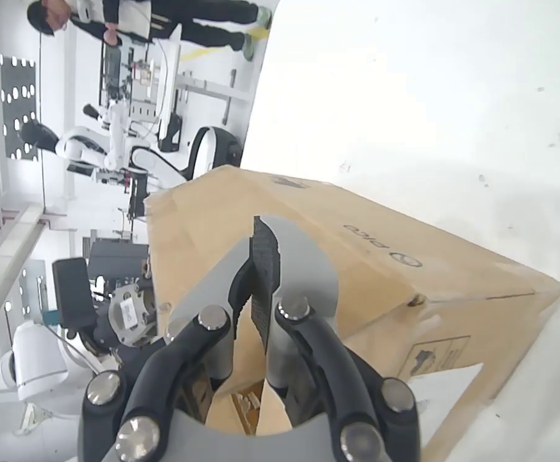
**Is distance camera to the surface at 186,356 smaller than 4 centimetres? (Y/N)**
N

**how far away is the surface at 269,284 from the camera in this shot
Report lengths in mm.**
approx. 94 millimetres

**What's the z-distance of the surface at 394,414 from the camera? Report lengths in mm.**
approx. 64 millimetres

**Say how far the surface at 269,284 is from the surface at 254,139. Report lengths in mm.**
approx. 654 millimetres

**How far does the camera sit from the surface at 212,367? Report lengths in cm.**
approx. 7.9 centimetres

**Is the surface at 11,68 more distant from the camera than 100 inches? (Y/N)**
Y

